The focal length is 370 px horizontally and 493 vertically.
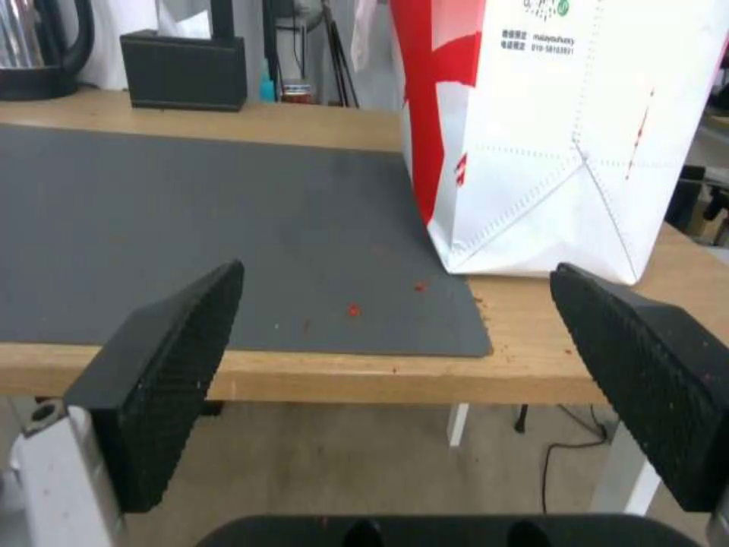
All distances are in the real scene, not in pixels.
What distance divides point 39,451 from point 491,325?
286 millimetres

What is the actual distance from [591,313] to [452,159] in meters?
0.233

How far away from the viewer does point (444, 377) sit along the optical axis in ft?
0.838

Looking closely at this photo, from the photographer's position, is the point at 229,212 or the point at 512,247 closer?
the point at 512,247

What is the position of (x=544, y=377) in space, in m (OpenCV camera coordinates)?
(0.127, 0.055, 0.261)

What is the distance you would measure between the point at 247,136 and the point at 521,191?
0.476 m

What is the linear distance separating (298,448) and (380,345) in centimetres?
97.7

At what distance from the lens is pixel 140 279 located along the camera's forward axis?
312 millimetres

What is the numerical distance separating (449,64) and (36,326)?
347 millimetres

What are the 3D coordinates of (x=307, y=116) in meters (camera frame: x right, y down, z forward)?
(-0.121, -0.245, 0.765)

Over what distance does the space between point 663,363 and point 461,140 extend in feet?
0.822

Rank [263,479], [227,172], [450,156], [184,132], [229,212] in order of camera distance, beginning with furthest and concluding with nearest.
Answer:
1. [263,479]
2. [184,132]
3. [227,172]
4. [229,212]
5. [450,156]

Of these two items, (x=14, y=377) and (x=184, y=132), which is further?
(x=184, y=132)

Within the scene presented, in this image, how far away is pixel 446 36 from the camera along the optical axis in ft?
0.983

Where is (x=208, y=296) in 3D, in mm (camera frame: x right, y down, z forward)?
(-41, 5, 95)

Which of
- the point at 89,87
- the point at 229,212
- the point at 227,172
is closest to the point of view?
the point at 229,212

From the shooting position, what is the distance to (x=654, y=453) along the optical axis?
8.3 centimetres

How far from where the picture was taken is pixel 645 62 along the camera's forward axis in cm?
27.7

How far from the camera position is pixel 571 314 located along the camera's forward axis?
0.366 ft

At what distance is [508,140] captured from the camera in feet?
0.990

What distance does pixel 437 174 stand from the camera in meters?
0.339

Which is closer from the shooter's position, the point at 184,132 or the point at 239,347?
the point at 239,347

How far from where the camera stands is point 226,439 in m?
1.124
